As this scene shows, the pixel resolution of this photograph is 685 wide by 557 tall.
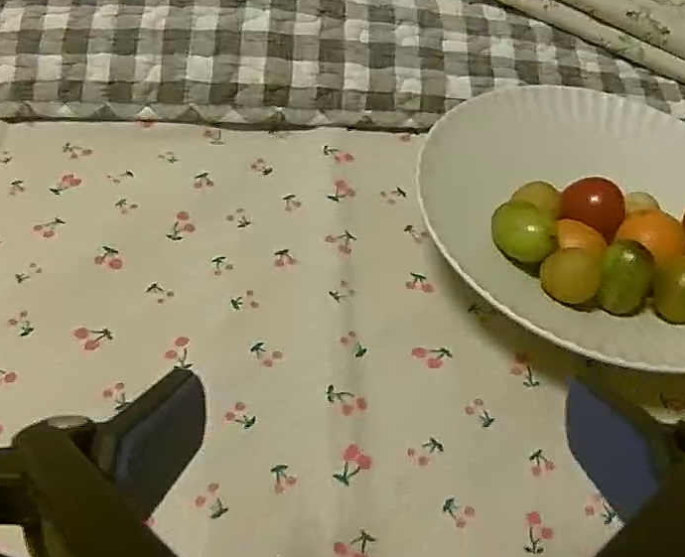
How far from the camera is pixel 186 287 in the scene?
0.341 metres

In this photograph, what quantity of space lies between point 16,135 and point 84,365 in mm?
177

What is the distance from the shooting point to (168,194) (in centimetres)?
38.0

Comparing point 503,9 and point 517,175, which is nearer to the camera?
point 517,175

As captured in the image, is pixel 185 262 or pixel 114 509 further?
pixel 185 262

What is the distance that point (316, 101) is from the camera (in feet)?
1.387

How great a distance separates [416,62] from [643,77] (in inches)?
6.33

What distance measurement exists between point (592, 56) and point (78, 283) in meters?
0.348

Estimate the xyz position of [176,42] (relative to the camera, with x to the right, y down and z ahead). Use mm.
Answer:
(-100, -138, 414)

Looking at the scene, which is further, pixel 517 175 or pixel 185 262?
pixel 517 175

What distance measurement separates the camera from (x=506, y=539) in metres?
0.269

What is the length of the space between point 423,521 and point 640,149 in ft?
0.866

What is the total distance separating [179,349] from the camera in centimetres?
31.6

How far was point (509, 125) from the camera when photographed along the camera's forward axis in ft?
1.334

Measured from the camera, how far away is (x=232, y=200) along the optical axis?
1.261 ft

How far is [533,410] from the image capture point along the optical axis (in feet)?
1.024

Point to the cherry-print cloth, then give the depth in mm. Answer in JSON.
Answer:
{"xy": [1, 258], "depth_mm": 342}

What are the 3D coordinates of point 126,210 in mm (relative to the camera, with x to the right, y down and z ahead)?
(-112, -33, 370)
